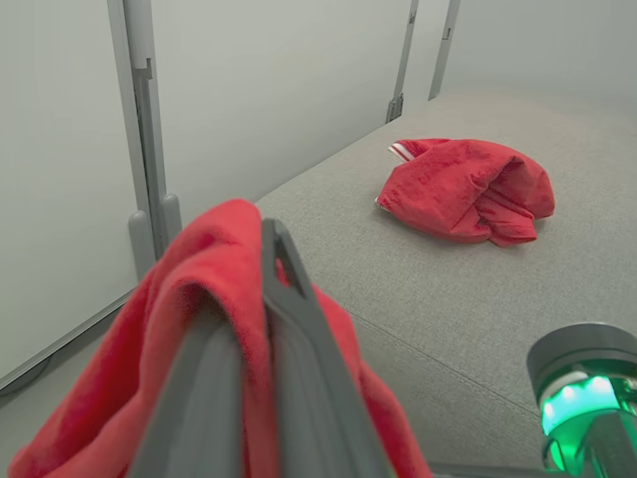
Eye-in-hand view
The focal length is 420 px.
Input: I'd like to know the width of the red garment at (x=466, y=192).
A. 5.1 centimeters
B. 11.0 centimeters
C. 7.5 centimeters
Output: B
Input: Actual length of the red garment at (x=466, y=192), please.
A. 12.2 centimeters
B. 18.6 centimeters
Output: B
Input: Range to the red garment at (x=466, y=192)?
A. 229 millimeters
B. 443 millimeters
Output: B
